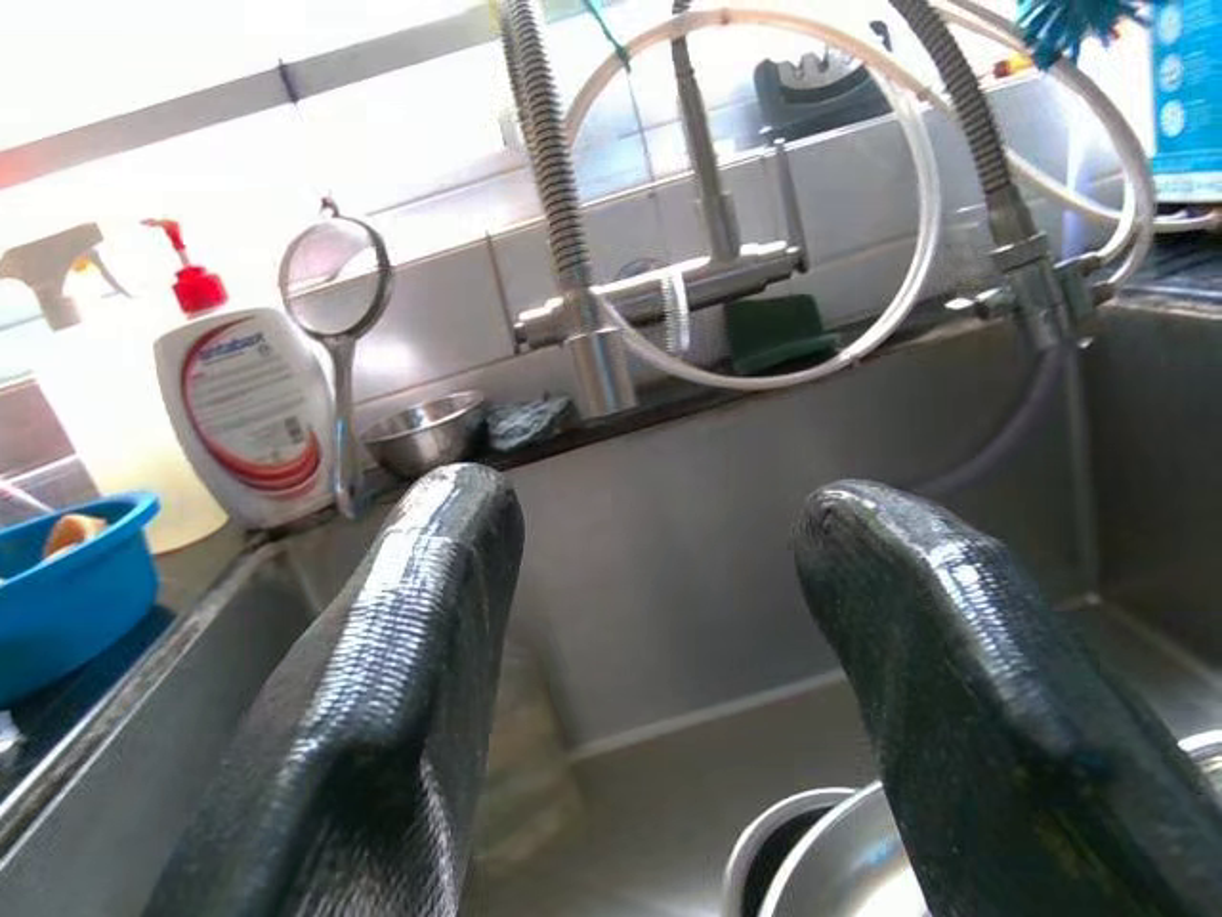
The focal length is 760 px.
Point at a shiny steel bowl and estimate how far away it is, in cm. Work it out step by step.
Pixel: (430, 434)
Endpoints: (375, 457), (483, 414)
Apparent size = sqrt((483 - 375)^2 + (457 - 414)^2) = 116 px
Actual size ≈ 7.3 cm
Distance = focal length * actual size / apparent size = 760 * 7.3 / 116 = 47.8 cm
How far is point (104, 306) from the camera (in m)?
0.460
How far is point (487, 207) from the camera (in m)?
0.566
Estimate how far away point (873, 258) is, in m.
0.529
